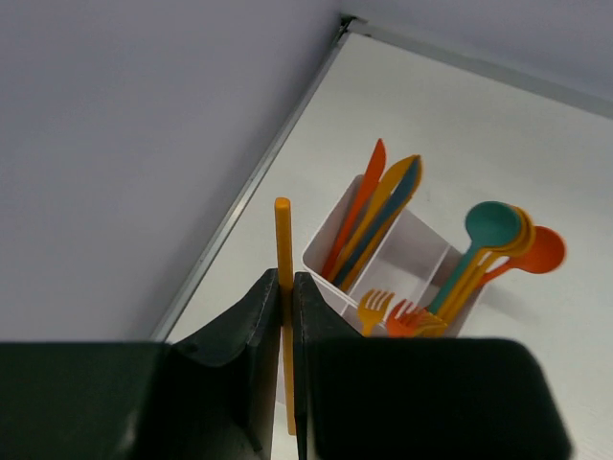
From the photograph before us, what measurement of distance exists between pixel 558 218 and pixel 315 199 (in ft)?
0.912

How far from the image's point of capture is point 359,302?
0.980ft

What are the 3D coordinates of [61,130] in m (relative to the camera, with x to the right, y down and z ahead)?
(-0.160, -0.070, 0.246)

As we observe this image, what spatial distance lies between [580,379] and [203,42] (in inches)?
18.89

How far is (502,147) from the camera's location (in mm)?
454

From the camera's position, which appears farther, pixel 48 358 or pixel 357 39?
pixel 357 39

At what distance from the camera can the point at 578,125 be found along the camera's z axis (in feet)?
1.486

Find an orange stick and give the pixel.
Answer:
(283,244)

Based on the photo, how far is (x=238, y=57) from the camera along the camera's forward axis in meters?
0.384

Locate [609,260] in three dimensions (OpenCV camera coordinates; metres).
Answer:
(0.331, 0.026, 0.399)

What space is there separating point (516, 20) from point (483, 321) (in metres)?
0.355

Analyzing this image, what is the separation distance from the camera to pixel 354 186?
32.7cm

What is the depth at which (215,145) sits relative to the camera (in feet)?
1.373

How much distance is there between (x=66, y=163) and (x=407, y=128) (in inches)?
14.93

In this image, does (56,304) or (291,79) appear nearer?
(56,304)

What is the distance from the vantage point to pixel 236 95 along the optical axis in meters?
0.411

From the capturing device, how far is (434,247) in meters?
0.348

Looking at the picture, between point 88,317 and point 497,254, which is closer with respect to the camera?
point 497,254
